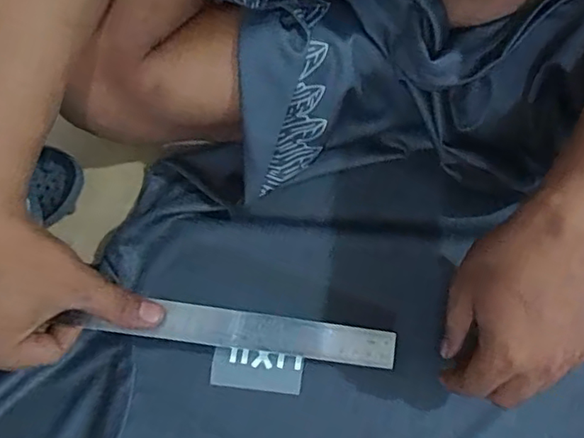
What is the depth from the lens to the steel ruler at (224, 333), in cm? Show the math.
Opposite edges: (72, 310), (394, 353)
Real span parallel to the image plane ~ 23.7 cm
Span in pixels = sqrt((394 - 72)**2 + (353 - 310)**2) = 325 px
Focal length ~ 550 px
Depth = focal length * real span / span in pixels = 550 * 23.7 / 325 = 40.1 cm
